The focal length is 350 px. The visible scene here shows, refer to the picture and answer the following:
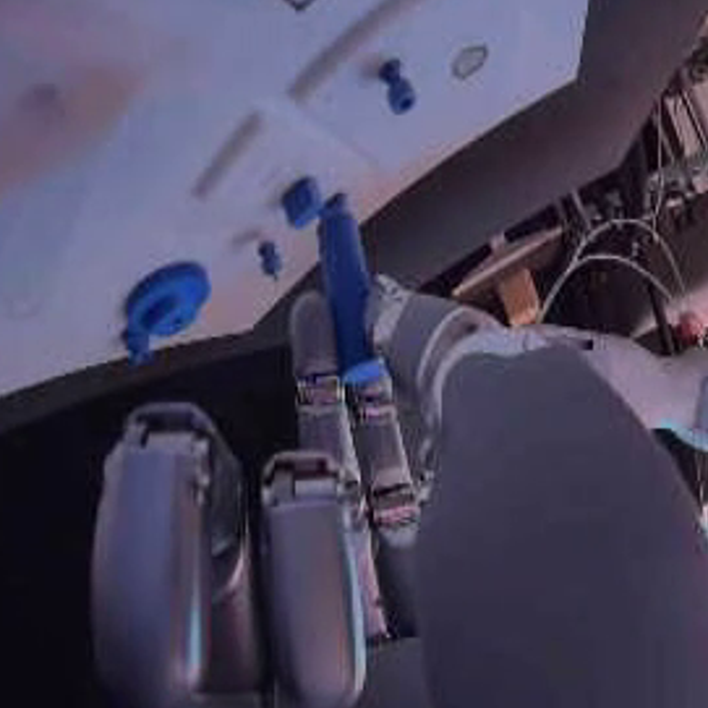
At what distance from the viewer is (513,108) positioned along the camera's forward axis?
0.799ft

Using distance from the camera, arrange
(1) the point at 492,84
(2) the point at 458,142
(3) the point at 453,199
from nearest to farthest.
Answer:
(1) the point at 492,84, (2) the point at 458,142, (3) the point at 453,199

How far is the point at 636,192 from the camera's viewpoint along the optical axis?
52.6 centimetres

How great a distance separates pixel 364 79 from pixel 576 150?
35.5 centimetres

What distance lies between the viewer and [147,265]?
211mm

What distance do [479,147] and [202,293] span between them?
0.249m

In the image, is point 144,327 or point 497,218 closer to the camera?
point 144,327

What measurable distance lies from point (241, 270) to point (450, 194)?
0.220 metres

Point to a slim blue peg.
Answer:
[346, 283]

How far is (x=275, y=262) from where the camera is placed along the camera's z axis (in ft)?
0.841

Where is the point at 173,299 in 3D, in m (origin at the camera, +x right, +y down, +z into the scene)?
(-0.128, -0.033, 0.240)

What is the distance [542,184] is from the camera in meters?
0.445

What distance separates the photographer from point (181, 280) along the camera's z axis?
0.761 ft

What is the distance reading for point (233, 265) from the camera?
27.6 cm

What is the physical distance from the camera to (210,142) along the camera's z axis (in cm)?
16.2

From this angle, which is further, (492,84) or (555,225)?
(555,225)

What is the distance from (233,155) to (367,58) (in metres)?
0.076

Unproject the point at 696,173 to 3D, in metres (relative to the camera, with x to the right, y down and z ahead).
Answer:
(1.334, -0.694, 0.939)
